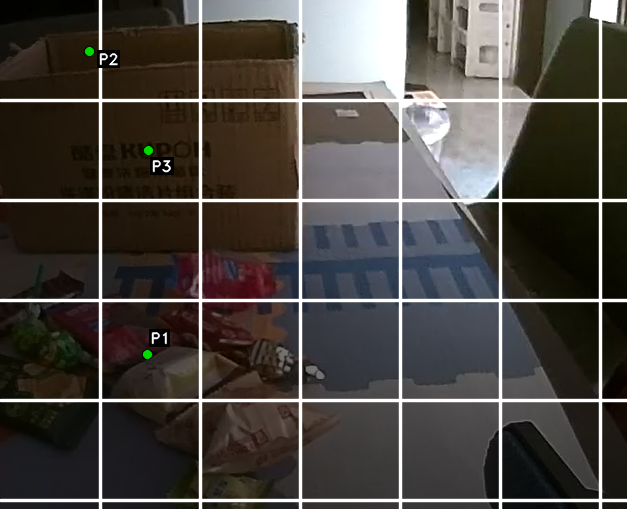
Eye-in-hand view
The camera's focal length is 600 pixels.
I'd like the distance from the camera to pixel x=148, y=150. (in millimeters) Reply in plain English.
Approximately 408 mm.

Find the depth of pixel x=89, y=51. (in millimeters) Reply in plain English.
Looks like 501 mm.

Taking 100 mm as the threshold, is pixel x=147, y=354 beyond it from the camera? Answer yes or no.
yes

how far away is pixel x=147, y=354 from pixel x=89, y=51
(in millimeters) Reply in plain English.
314 mm or so.

